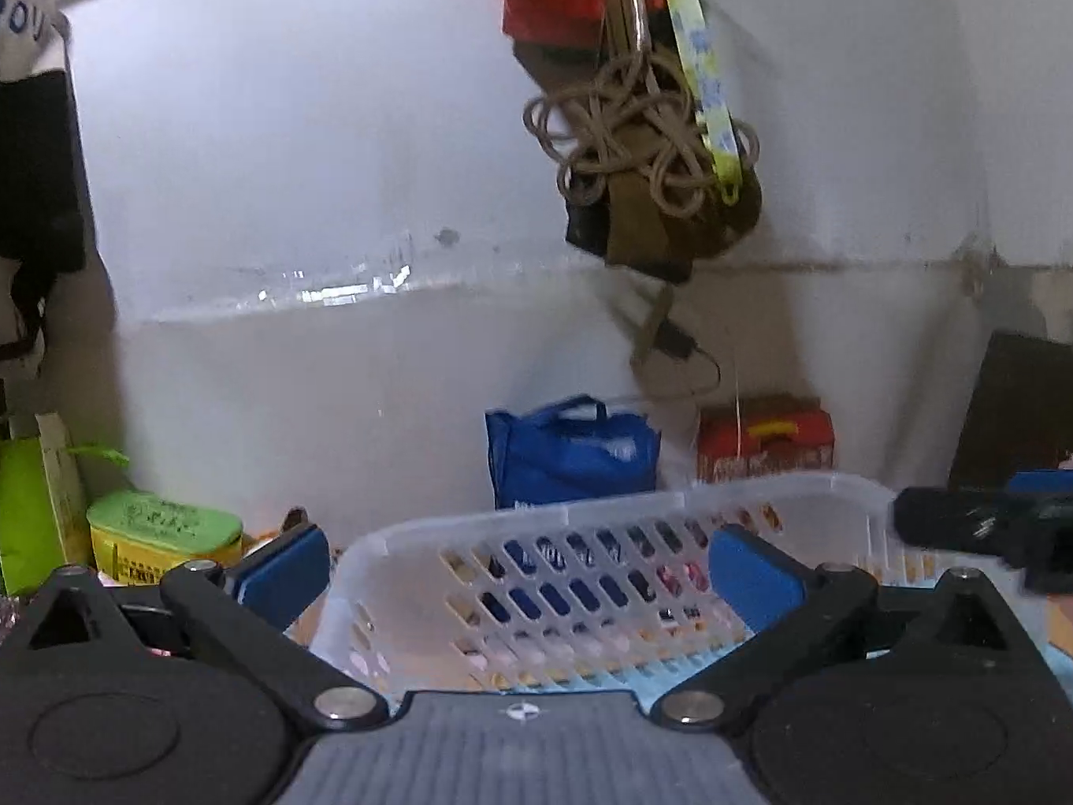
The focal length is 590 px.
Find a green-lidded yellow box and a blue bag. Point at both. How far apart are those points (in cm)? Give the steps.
Green-lidded yellow box: at (163, 535), depth ≈ 81.9 cm
Blue bag: at (568, 449), depth ≈ 86.1 cm
Offset across the image ≈ 67.2 cm
Depth offset = 86.1 − 81.9 = 4.2 cm
Straight-line distance = √(offset across the image² + depth offset²) = √(67.2² + 4.2²) = 67.3 cm
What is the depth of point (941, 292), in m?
1.00
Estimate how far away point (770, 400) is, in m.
1.01
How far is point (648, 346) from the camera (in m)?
0.94
